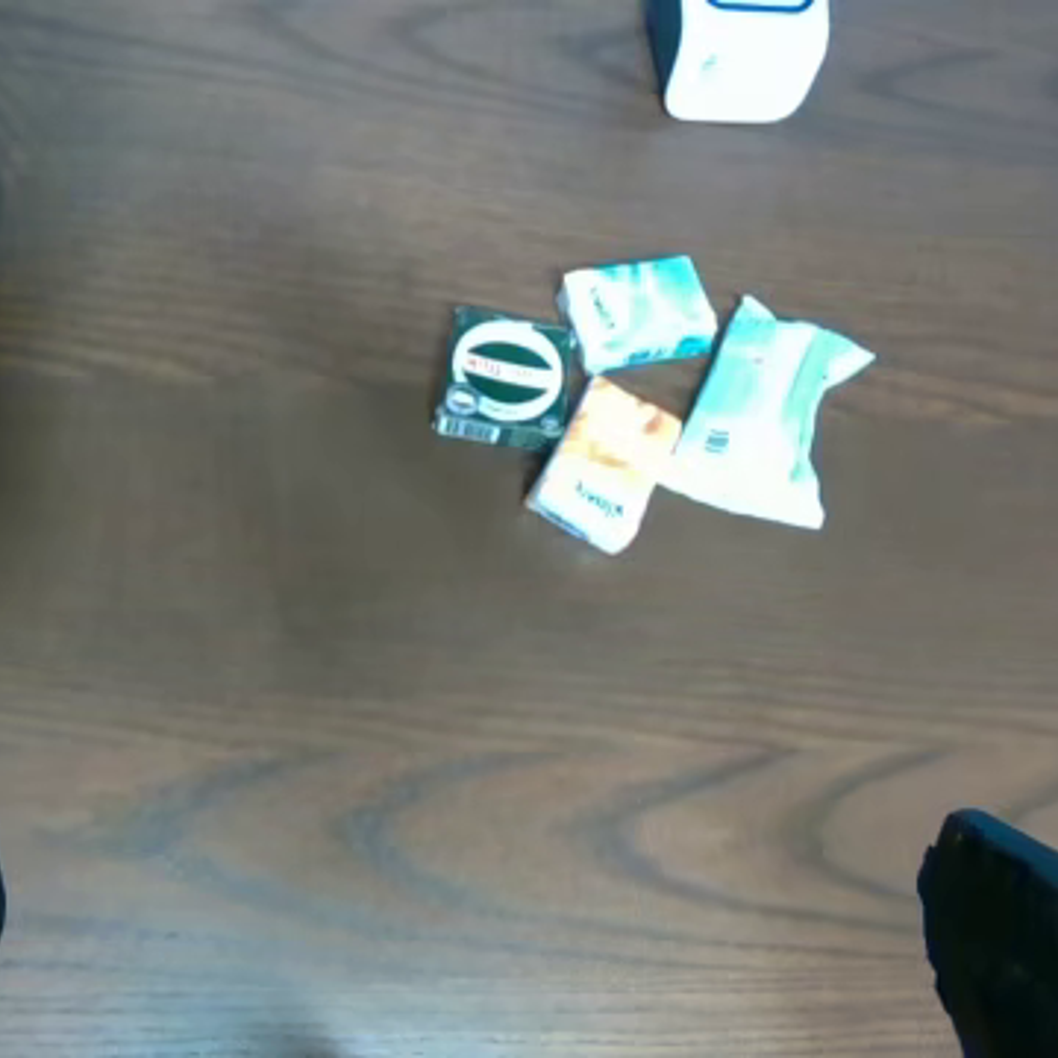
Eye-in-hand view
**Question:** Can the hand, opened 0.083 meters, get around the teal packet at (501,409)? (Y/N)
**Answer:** Y

